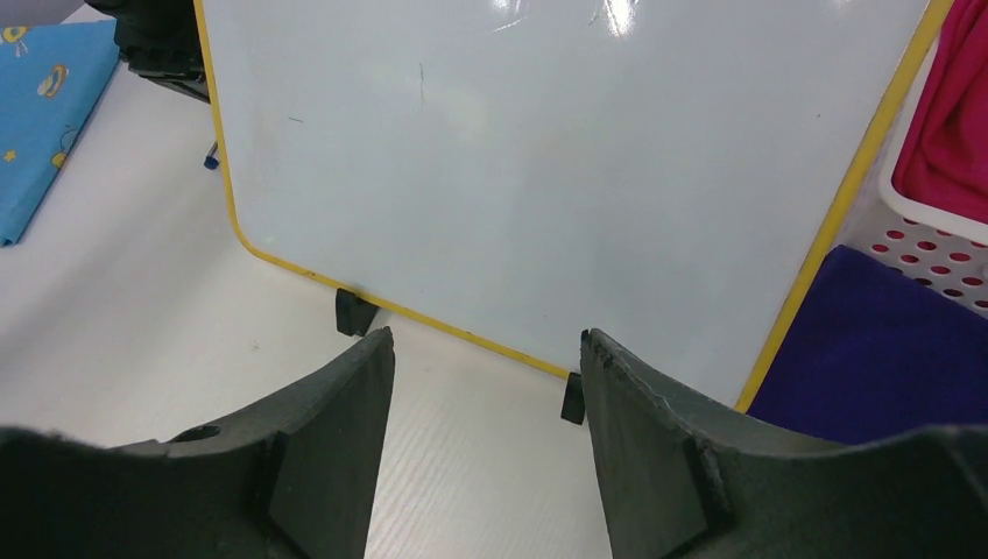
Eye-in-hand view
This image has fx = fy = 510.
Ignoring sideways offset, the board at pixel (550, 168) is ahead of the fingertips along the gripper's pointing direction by 11 cm.
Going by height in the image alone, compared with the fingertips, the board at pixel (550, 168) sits higher.
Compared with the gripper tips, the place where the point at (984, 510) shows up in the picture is lower.
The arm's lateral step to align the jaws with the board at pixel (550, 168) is 3 cm to the right.
